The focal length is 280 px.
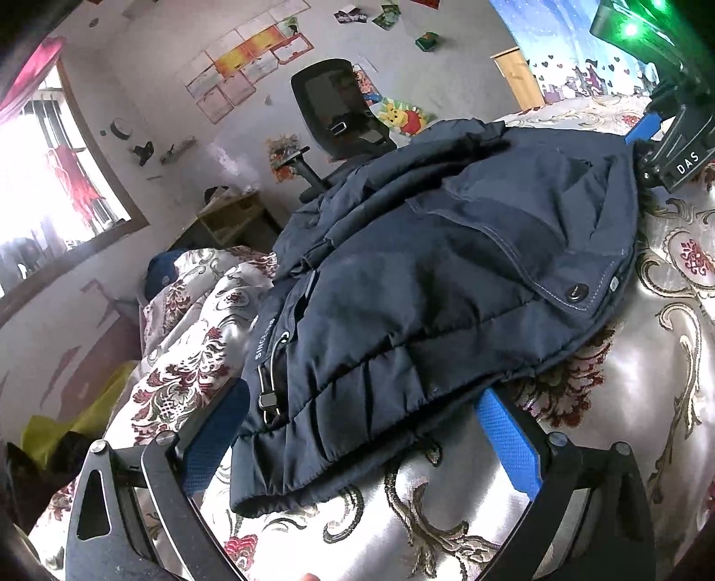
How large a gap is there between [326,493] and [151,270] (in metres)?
1.04

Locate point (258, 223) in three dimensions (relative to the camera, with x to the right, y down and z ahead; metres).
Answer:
(-0.744, -0.576, 1.907)

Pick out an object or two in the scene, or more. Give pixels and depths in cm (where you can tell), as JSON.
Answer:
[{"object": "window", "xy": [49, 179]}, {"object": "wooden shelf", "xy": [233, 215], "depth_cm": 122.2}, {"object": "black office chair", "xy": [340, 116], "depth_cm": 100.7}, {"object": "floral bedspread", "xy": [662, 367]}, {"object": "dark navy padded jacket", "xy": [447, 286], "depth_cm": 14.0}]

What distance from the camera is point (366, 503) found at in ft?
0.32

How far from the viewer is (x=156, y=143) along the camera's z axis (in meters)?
1.38

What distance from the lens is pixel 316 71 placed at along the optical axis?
83.3cm

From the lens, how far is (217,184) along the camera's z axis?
171.8 cm

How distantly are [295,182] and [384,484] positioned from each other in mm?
2022

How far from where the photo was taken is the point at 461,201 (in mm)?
261

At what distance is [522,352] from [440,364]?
0.140ft

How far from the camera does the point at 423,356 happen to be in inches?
4.59

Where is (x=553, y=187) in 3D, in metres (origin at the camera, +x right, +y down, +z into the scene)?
(0.176, -0.101, 0.184)

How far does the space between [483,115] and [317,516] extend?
247.5cm

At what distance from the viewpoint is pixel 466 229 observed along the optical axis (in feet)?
0.60

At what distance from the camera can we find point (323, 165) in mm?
1805

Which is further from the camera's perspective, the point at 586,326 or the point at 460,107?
the point at 460,107

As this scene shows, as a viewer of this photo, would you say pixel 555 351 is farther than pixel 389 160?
No
